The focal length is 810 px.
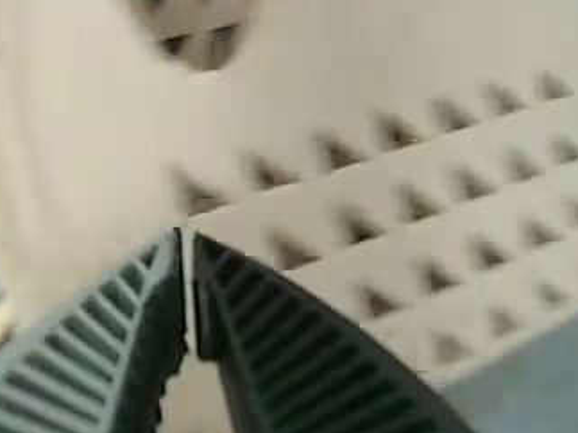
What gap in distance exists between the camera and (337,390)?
3.80 inches

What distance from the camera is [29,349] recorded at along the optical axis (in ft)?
0.335

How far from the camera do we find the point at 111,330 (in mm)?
109

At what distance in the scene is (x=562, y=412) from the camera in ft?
0.897

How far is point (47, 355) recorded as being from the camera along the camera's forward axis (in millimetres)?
101

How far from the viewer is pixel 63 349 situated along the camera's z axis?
10.3cm

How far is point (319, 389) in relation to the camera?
97 mm

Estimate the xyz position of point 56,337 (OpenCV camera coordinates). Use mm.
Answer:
(-30, 15, 105)

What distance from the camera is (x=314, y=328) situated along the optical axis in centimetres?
10.8

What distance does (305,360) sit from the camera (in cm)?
10.2
